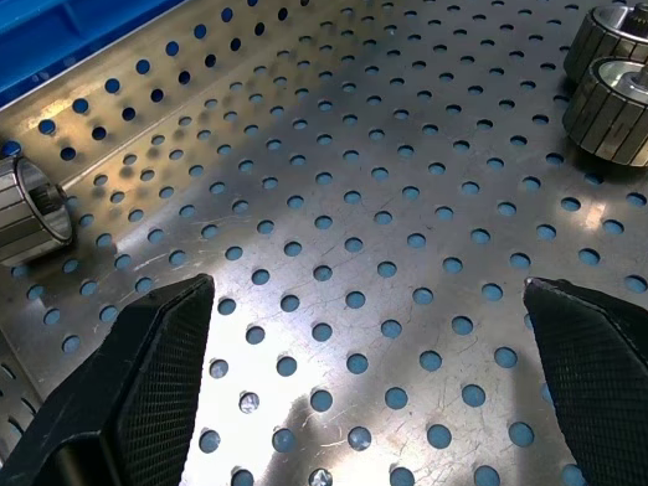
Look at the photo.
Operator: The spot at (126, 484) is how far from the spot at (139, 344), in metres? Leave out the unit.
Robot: 0.018
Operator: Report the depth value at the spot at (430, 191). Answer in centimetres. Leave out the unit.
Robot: 17.7
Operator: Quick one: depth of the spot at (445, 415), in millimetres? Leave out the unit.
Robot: 133
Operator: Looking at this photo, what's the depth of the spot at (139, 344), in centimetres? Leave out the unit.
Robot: 6.9
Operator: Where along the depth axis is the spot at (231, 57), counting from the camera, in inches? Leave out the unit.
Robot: 8.8
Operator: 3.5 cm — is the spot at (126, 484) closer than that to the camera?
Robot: No
